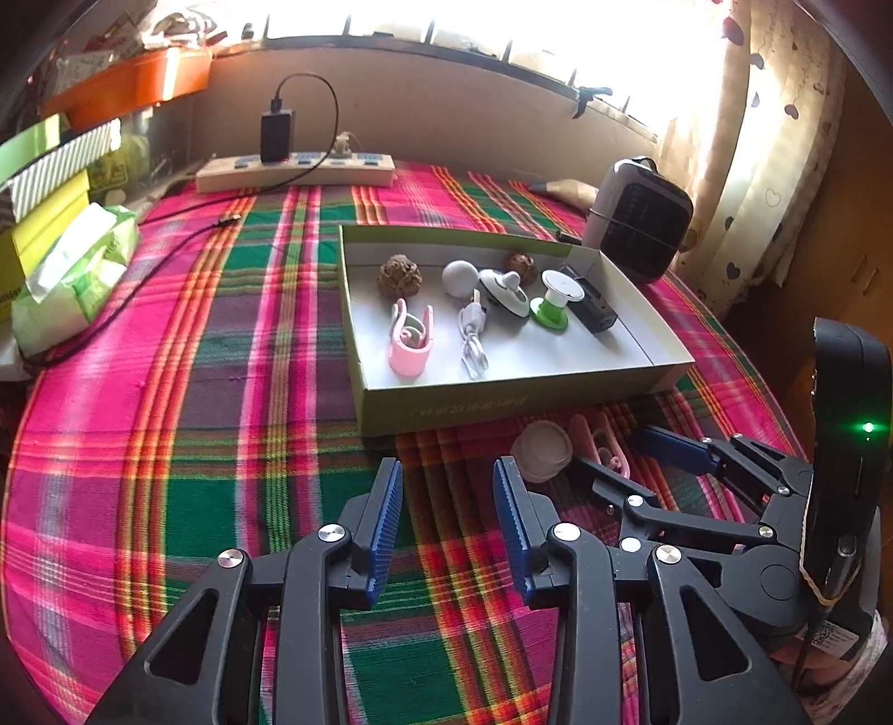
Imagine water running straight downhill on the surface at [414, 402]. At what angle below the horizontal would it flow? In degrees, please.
88

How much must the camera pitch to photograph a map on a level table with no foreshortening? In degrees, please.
45

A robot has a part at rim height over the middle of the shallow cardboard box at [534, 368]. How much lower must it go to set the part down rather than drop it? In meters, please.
0.04

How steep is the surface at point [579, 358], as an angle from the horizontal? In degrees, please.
1

